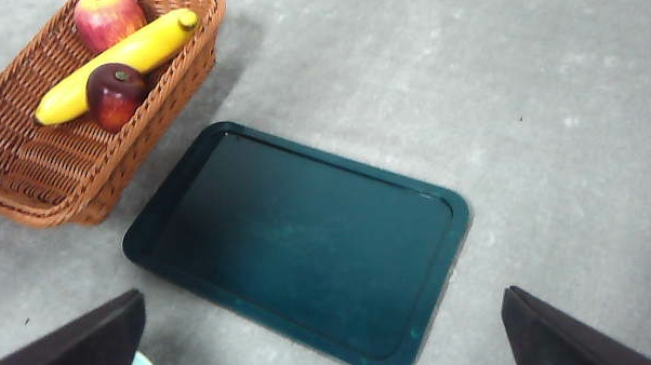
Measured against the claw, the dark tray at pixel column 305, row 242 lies left.
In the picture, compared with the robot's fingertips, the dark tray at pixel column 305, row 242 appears higher.
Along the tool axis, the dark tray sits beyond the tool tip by 0.256 m.
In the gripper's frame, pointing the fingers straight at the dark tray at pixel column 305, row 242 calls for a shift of 0.015 m left and 0.118 m down.
